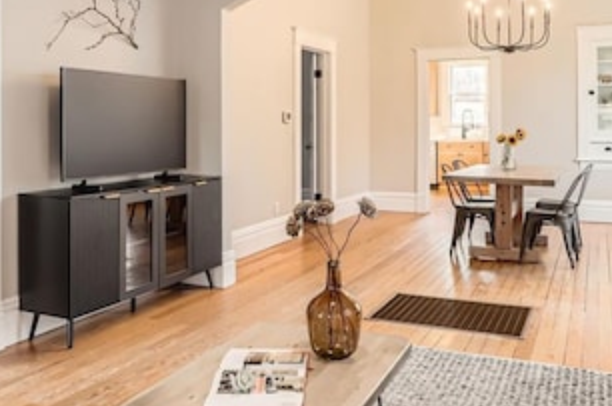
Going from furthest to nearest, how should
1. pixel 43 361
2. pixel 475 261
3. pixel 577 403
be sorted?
pixel 475 261 → pixel 43 361 → pixel 577 403

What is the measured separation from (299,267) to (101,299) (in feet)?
6.74

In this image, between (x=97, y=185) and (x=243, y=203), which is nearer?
(x=97, y=185)

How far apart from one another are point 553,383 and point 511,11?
5.69m

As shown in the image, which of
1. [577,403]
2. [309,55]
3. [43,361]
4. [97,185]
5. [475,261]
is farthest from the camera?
[309,55]

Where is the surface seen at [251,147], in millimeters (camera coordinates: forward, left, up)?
(5849, 516, 548)

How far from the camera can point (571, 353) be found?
332 centimetres

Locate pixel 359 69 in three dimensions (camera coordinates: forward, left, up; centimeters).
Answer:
(808, -71, 181)

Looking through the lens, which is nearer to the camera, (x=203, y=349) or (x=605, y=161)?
(x=203, y=349)

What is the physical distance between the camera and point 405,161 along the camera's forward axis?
27.3 ft

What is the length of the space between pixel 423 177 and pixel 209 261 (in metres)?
4.32

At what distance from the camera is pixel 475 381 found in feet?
9.76

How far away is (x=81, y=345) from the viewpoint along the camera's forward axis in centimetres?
361

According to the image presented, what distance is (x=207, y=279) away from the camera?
4761 millimetres

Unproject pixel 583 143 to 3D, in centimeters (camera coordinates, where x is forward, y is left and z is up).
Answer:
(732, -337, 74)

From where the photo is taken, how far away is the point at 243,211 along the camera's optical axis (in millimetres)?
5739

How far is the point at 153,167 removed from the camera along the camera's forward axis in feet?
14.2

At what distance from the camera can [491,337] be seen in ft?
11.8

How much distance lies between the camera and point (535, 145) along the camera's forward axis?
757 cm

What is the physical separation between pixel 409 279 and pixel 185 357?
6.82 feet

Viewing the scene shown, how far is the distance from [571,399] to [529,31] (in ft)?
18.7

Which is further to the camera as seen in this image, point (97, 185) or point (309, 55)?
point (309, 55)

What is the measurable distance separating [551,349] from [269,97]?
367cm
